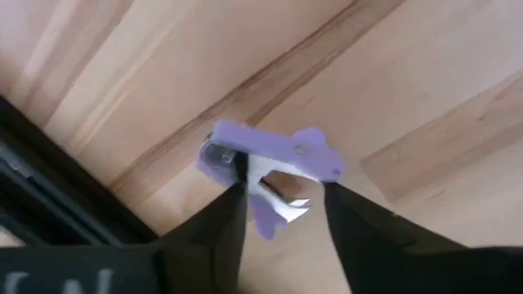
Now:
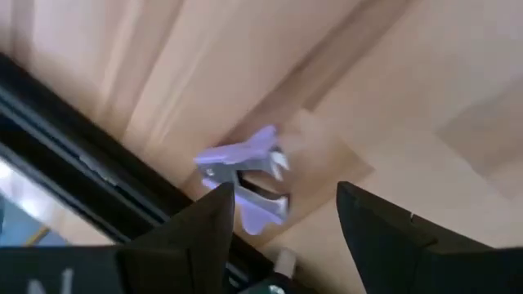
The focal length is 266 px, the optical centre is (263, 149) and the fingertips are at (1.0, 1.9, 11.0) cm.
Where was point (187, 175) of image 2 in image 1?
[118, 174]
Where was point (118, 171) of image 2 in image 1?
[33, 160]
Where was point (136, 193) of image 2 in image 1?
[52, 186]
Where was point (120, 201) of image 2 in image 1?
[31, 194]
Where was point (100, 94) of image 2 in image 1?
[24, 72]
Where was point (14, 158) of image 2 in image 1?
out of view
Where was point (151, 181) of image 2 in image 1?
[73, 176]
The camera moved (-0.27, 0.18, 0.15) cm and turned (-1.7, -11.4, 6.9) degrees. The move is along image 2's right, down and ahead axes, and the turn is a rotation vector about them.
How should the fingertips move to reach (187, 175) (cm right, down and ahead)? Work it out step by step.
In image 1: (118, 174)
Lens distortion: small
Without the rotation = (118, 174) rotated by (1.7, 11.4, -6.9) degrees = (184, 177)
Parallax in x = 184 - 187 = -3 px, too small to triangulate
Estimated depth ≈ 16.3 cm
Right of the camera = (x - centre x) × depth / focal length = (187 - 263) × 16.3 / 266 = -4.7 cm
Down from the camera = (y - centre y) × depth / focal length = (175 - 149) × 16.3 / 266 = 1.6 cm
Offset = (right, down, depth) - fingertips = (-4.7, 1.6, 16.3) - (1.0, 1.9, 11.0) = (-5.7, -0.3, 5.3) cm
Between the fingers? no
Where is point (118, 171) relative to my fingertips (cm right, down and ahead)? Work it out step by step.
In image 1: (33, 160)
Lens distortion: small
Without the rotation = (33, 160) rotated by (1.7, 11.4, -6.9) degrees = (115, 172)
Parallax in x = 115 - 118 = -3 px, too small to triangulate
Estimated depth ≈ 16.2 cm
Right of the camera ≈ -9.0 cm
Down from the camera ≈ 1.3 cm
Offset = (right, down, depth) - fingertips = (-9.0, 1.3, 16.2) - (1.0, 1.9, 11.0) = (-10.0, -0.6, 5.2) cm
Between the fingers? no
